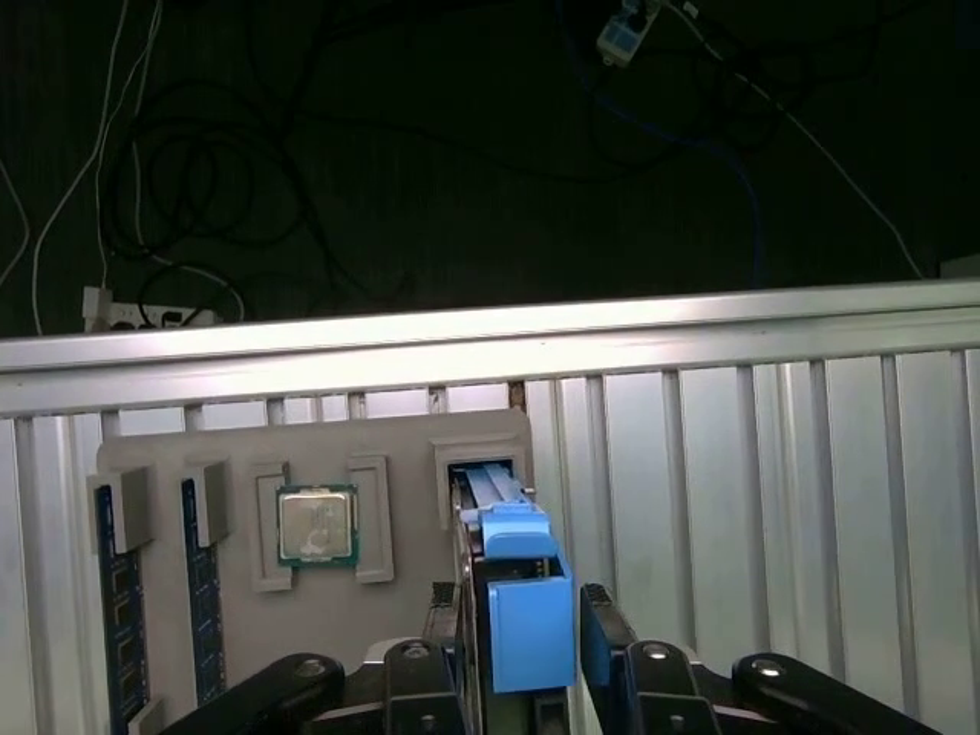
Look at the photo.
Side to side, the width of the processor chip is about 34 mm.
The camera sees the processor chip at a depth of 279 mm.
